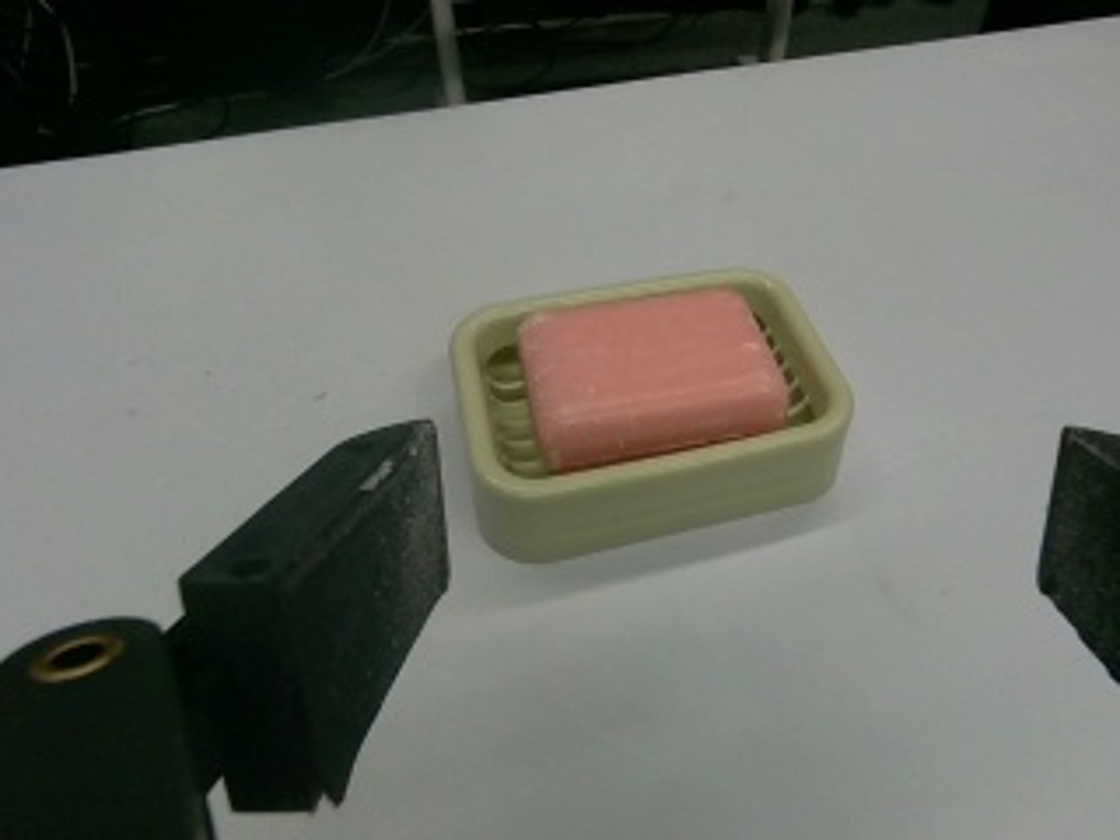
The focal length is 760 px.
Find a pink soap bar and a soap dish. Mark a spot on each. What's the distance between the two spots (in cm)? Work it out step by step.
Pink soap bar: at (656, 379), depth ≈ 22.7 cm
Soap dish: at (551, 516), depth ≈ 22.0 cm
Offset across the image ≈ 5.0 cm
Depth offset = 22.7 - 22.0 = 0.7 cm
Distance = sqrt(offset across the image^2 + depth offset^2) = sqrt(5.0^2 + 0.7^2) = 5.0 cm
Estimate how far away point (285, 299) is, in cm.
30.5
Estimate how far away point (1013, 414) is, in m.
0.289
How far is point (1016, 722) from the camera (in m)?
0.212
